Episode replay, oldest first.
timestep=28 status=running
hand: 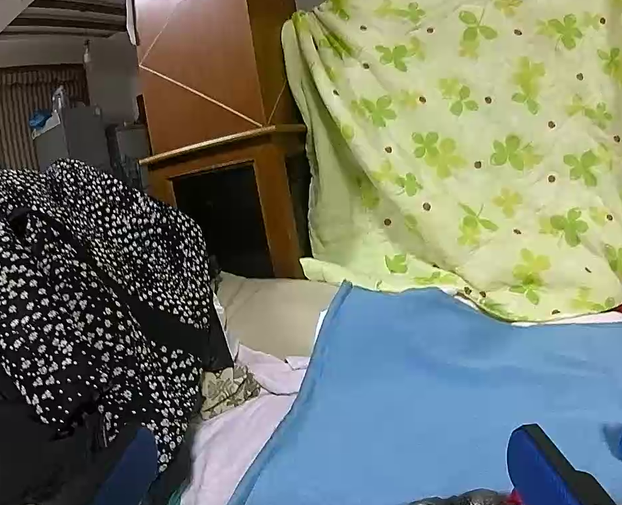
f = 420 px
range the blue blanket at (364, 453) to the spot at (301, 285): 0.510 meters
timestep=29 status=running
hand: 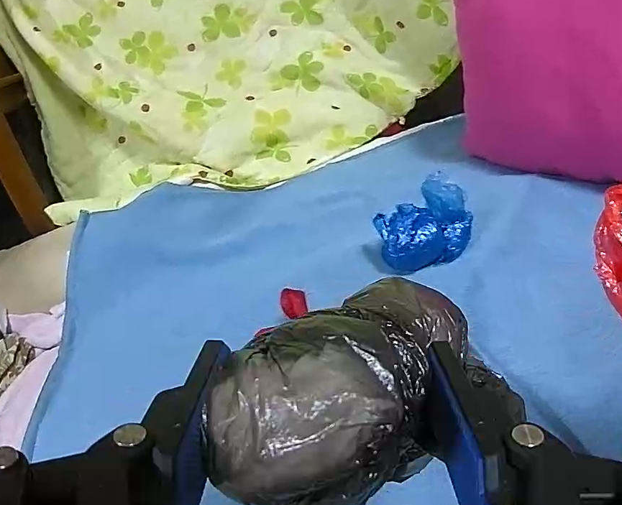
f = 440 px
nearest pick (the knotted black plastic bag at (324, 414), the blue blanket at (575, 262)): The knotted black plastic bag
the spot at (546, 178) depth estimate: 0.531 meters
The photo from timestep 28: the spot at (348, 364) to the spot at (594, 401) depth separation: 0.212 meters
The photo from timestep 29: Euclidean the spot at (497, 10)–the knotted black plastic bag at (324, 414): 0.565 meters
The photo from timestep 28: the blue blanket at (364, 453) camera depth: 0.501 meters
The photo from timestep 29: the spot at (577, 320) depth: 0.345 meters
